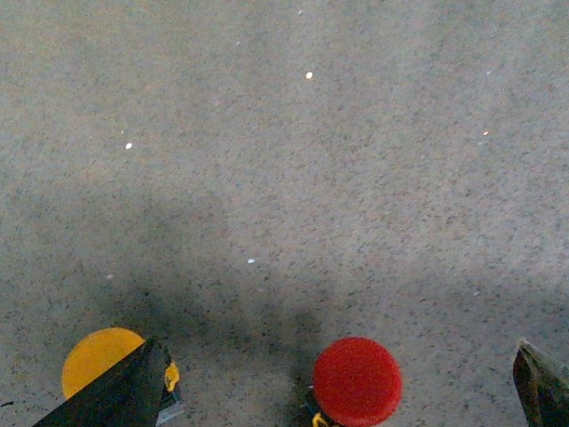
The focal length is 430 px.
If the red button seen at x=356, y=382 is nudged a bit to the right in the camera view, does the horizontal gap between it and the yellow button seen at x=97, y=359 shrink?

no

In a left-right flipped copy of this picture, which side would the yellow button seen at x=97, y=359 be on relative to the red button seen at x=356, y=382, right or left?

right

